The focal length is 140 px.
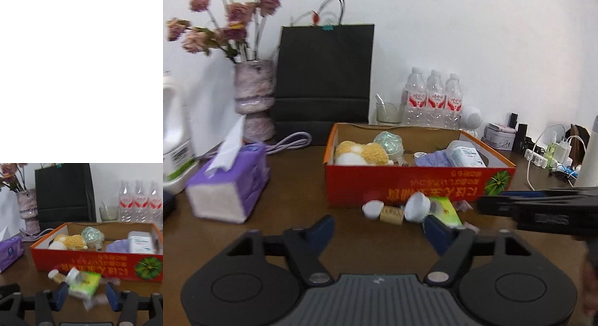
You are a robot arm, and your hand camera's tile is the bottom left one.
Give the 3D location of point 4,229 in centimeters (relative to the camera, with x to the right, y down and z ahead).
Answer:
(-26.4, -5.6, 41.6)

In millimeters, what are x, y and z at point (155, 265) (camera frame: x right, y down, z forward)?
(147, 41, 241)

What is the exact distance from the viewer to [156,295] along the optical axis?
0.079 m

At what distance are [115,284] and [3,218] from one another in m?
0.953

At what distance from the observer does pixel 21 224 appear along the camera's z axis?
0.846m

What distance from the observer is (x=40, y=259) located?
1.112ft

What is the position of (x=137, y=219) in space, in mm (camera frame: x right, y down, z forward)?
(236, -106, 534)

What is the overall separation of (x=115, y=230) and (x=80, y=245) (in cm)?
14.8

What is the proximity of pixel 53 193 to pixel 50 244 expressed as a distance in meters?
0.264

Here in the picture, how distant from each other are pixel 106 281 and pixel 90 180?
0.457 m

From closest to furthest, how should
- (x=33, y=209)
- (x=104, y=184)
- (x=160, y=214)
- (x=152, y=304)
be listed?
1. (x=152, y=304)
2. (x=160, y=214)
3. (x=104, y=184)
4. (x=33, y=209)

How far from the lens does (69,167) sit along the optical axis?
493 millimetres

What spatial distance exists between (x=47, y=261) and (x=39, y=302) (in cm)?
26.3

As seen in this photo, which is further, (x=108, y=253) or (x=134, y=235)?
(x=134, y=235)

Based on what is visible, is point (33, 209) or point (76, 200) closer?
point (76, 200)

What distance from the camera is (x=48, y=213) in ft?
1.976

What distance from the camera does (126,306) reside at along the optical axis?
0.232 ft

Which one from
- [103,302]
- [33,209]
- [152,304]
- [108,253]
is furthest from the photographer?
[33,209]

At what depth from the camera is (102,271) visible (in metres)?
0.290

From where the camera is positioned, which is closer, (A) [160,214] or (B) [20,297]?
(B) [20,297]

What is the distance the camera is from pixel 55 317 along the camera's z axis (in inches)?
8.40

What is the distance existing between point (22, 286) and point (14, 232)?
716 mm

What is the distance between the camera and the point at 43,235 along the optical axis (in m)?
0.598
